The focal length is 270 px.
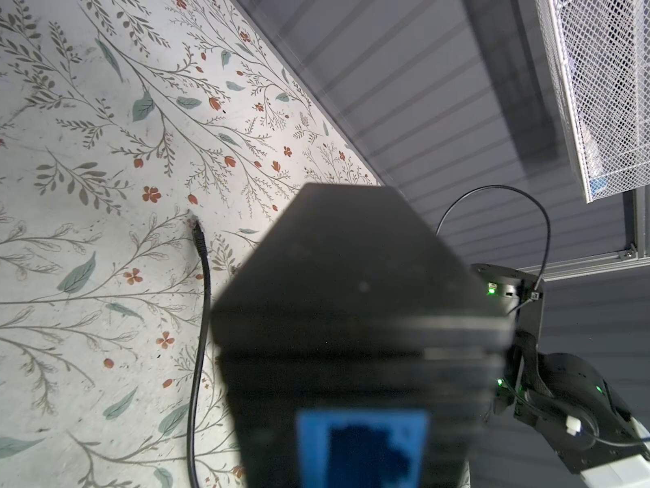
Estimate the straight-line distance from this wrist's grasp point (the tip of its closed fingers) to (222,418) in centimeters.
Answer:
25.2

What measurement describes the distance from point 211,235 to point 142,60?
0.636 feet

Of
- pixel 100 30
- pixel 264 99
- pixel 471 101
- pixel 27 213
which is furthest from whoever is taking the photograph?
pixel 471 101

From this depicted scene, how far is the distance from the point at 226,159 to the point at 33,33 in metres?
0.18

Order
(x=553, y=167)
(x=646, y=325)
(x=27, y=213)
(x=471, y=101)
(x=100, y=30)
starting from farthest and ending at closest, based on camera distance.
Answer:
(x=646, y=325) → (x=553, y=167) → (x=471, y=101) → (x=100, y=30) → (x=27, y=213)

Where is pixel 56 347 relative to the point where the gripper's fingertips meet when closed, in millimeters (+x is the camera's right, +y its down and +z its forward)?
(-208, 22, 129)

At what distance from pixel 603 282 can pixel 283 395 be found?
3.284ft

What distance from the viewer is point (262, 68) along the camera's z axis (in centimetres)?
45.0

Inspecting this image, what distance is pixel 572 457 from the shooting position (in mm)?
222

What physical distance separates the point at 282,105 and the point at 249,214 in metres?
0.20

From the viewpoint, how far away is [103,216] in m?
0.26

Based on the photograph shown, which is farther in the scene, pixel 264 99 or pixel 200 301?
pixel 264 99

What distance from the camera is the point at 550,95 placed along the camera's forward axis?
44.8cm

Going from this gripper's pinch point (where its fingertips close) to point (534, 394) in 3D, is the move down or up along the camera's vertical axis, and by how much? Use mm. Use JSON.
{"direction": "down", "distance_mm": 76}

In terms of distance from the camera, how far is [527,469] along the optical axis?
611 mm

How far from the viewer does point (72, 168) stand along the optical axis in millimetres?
255

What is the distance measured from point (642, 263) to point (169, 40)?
107.5cm

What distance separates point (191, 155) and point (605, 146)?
1.870 ft

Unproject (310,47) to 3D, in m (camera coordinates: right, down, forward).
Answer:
(-0.024, -0.334, 0.502)

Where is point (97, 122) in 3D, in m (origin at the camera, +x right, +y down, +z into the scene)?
(-0.213, -0.107, 0.276)

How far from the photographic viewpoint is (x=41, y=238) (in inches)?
9.10

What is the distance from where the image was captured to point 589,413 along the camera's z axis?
208mm

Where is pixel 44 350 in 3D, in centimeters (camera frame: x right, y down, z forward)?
(-20.5, 7.3, 21.8)

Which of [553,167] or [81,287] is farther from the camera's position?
[553,167]

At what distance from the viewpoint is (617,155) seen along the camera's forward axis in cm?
36.6

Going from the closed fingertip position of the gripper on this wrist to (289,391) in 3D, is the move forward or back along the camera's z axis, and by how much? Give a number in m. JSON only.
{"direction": "back", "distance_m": 0.054}

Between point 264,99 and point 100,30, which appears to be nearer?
point 100,30
